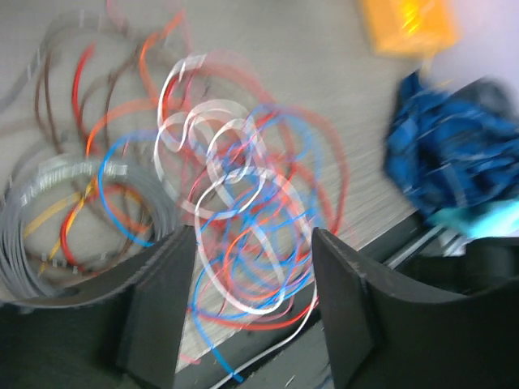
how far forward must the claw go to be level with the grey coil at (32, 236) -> 0.034 metres
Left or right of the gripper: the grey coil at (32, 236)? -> Left
